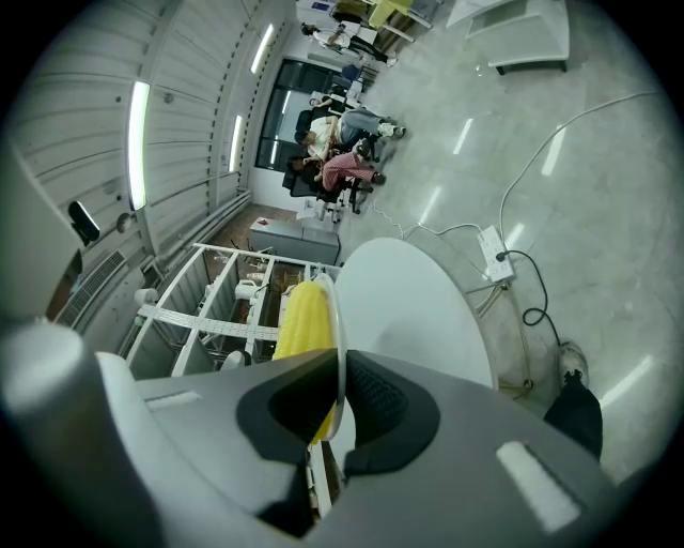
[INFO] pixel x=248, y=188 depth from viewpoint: 3.98 metres
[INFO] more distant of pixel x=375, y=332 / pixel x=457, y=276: pixel x=457, y=276
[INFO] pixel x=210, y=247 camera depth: 1.46 metres
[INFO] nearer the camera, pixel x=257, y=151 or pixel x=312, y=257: pixel x=312, y=257
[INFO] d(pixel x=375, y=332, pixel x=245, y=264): 2.31 metres
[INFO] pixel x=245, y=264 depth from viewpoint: 2.04 metres
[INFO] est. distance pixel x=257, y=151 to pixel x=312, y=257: 3.75 metres
